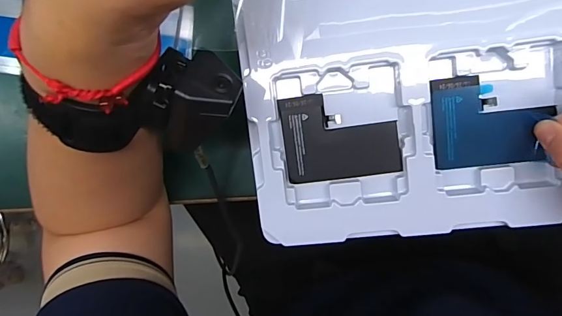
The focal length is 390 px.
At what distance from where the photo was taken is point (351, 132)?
26.2 cm

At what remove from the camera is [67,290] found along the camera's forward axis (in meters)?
0.243

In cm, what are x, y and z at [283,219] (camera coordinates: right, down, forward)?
(0.2, 4.2, 26.4)

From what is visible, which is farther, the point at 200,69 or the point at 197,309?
the point at 197,309

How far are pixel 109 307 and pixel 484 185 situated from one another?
0.253 meters

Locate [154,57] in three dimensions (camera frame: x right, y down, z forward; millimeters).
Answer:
(-61, -48, 186)

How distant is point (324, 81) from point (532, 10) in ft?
0.429

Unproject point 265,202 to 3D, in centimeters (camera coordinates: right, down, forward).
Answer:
(-1.1, 3.0, 26.3)

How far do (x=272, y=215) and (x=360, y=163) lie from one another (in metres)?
0.070

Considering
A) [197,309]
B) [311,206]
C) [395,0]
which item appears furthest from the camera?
[197,309]

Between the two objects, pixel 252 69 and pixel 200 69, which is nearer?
pixel 200 69

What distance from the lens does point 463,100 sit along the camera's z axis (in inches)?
9.84

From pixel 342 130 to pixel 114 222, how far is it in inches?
6.70

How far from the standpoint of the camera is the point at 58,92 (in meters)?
0.158

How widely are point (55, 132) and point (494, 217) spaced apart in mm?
263

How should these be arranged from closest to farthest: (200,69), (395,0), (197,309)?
(200,69), (395,0), (197,309)

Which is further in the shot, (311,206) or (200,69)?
(311,206)

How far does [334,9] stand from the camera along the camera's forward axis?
24.5 centimetres

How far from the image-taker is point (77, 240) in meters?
0.267

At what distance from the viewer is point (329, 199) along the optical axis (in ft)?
0.872

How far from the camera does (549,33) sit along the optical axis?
236 millimetres

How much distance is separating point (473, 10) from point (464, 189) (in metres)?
0.113

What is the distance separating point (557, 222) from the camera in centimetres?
24.9
